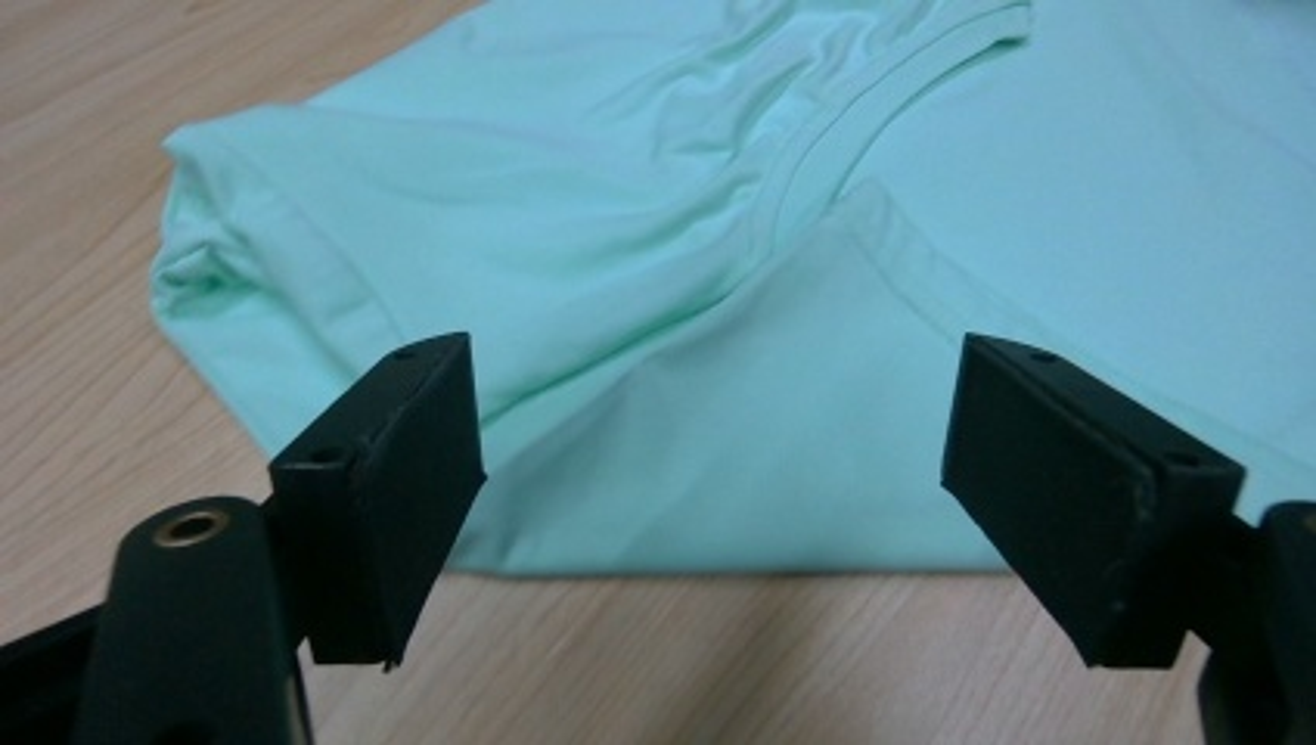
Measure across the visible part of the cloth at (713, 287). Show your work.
True size: about 25.4 cm
Opposite edges: (153, 287), (1156, 287)
Size in the image = 1156 - 153 = 1003 px
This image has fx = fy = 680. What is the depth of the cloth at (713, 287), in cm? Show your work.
Depth = focal length * true size / size in the image = 680 * 25.4 / 1003 = 17.2 cm
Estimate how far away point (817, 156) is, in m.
0.19
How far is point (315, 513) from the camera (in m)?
0.07
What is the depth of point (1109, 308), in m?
0.17
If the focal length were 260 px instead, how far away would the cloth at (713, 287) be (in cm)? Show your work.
Depth = focal length * true size / size in the image = 260 * 25.4 / 1003 = 6.6 cm
